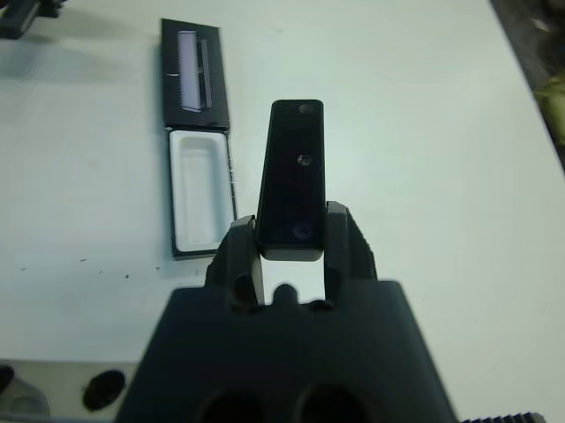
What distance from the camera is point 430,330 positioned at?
25.6cm

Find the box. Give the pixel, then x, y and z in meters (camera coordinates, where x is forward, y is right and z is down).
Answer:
(201, 193), at (0.219, -0.075, -0.027)

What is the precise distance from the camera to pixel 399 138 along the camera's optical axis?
12.42 inches

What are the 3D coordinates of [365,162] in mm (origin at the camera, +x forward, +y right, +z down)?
(289, 82, -70)

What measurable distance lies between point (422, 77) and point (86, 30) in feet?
1.289

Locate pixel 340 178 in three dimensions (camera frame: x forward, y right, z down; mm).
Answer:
(273, 51, -50)

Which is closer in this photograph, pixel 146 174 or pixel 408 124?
pixel 146 174

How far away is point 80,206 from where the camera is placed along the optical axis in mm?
192

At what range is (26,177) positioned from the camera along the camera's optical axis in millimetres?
186

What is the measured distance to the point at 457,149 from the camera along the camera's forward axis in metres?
0.343

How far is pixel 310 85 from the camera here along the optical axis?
296mm

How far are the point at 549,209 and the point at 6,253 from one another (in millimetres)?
601

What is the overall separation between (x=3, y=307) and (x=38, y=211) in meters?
0.067

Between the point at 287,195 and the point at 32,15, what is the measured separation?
0.252 meters

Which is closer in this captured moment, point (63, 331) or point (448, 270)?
point (63, 331)

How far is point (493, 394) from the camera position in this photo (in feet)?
0.847

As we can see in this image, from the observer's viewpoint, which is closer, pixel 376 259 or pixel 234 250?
pixel 234 250

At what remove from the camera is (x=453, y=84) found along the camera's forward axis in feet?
1.251
